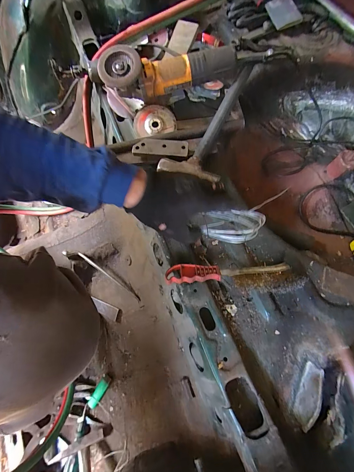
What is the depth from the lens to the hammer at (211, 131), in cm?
48.3
